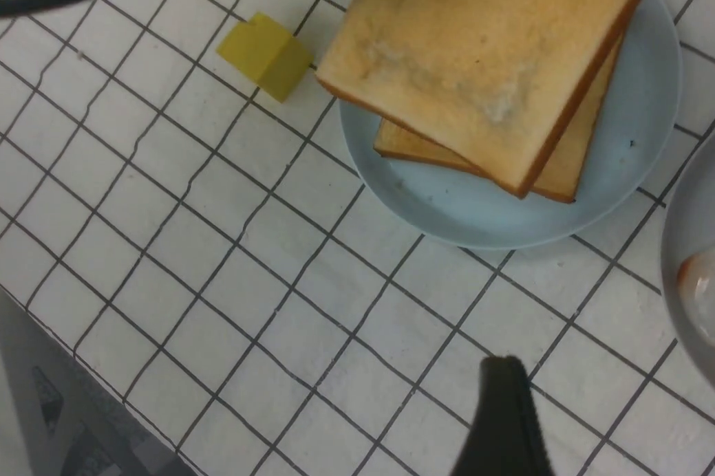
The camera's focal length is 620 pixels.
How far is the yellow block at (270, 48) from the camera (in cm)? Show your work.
Physical span ≈ 3.6 cm
Edge pixels: (248, 77), (286, 30)
Apparent span = √((286 − 248)² + (77 − 30)²) = 60 px
Distance from the camera = focal length × physical span / apparent span = 620 × 3.6 / 60 = 37.2 cm
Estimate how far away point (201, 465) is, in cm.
38.4
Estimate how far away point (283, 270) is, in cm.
38.7
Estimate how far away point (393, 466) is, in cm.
35.6
